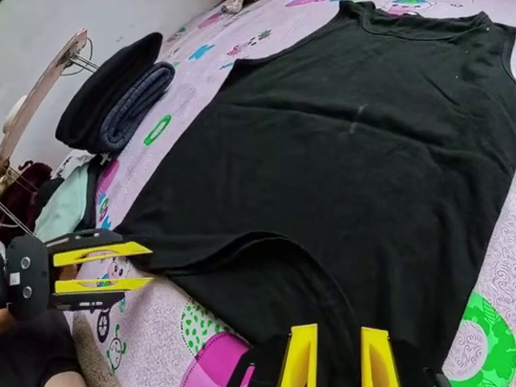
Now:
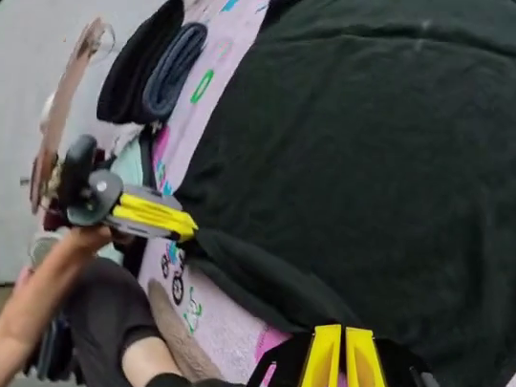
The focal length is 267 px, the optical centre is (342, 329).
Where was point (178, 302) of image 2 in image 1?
[102, 339]
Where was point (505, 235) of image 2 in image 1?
[407, 289]
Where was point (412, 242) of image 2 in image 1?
[330, 295]
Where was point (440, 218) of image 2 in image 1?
[355, 275]
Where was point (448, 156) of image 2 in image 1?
[365, 225]
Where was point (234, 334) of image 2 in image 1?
[157, 374]
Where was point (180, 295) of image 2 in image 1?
[104, 332]
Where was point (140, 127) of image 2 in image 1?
[91, 156]
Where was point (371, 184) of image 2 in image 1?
[299, 245]
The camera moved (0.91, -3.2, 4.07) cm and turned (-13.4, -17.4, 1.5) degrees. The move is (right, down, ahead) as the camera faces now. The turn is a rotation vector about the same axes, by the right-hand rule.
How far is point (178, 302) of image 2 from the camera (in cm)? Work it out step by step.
Same point in image 1: (102, 339)
Lens distortion: too large to triangulate
Depth ≈ 68.3 cm
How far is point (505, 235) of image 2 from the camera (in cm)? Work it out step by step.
Same point in image 1: (407, 289)
Lens distortion: too large to triangulate
Depth ≈ 24.8 cm
